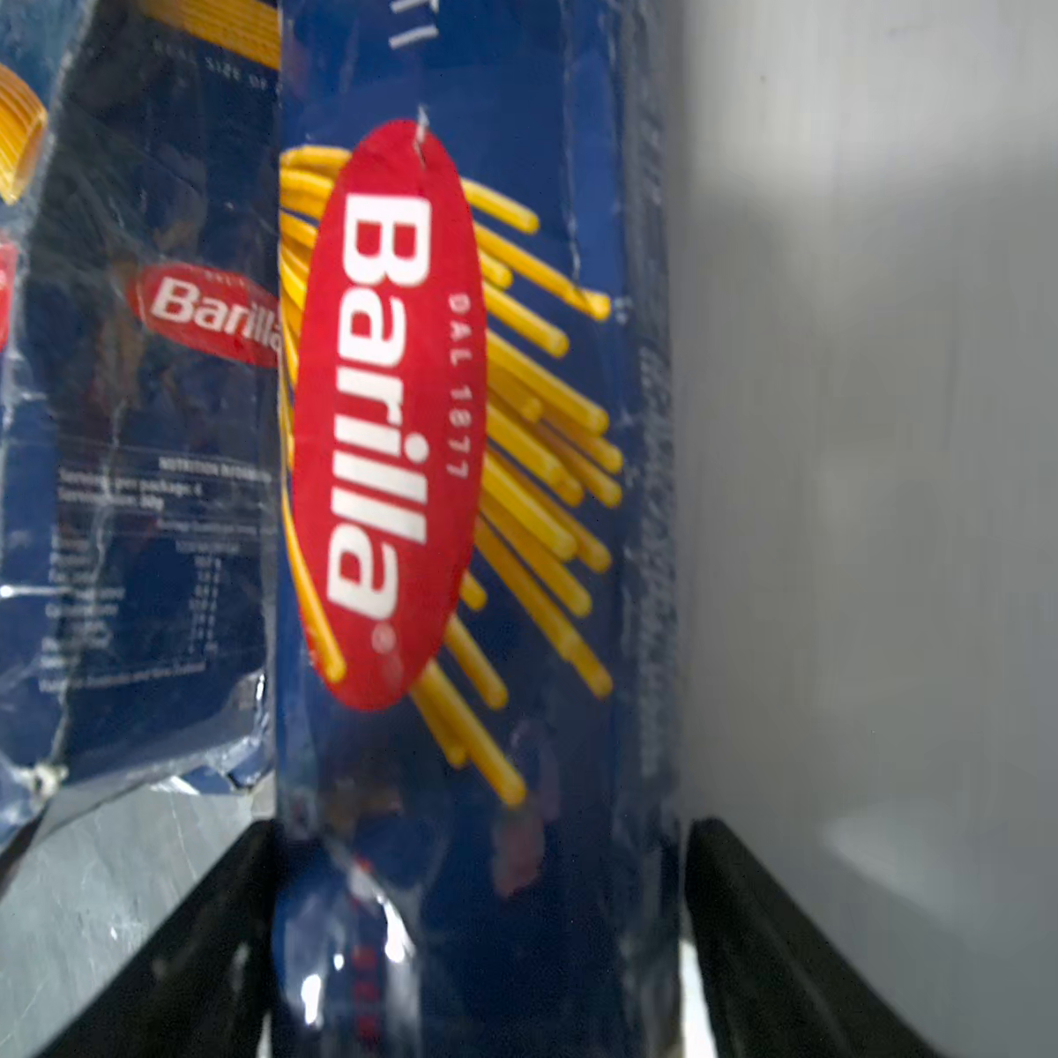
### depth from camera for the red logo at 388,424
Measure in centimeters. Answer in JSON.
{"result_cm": 8.2}

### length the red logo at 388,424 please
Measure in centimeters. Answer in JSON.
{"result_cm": 7.7}

